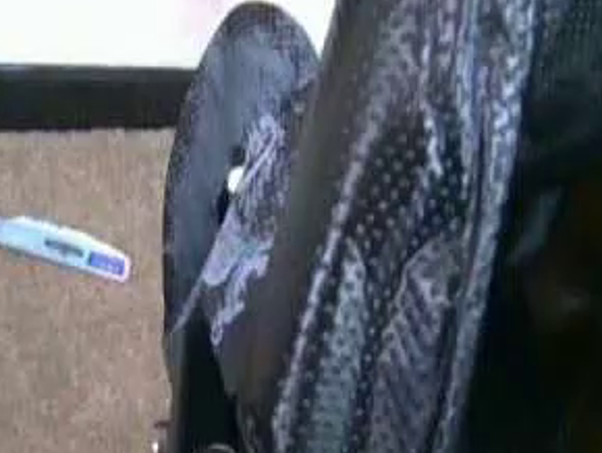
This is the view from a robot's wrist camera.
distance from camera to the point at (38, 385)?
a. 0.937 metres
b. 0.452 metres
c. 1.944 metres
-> b
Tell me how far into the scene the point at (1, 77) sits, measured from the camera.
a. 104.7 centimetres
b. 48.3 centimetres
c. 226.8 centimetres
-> b
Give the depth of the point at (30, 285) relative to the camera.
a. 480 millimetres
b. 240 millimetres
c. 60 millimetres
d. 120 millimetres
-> a
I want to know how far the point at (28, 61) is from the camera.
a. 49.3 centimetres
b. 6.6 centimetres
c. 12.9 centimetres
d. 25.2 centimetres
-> a
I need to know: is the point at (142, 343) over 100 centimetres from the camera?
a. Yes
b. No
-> b
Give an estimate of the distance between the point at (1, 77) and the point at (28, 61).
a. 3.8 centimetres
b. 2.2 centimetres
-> b
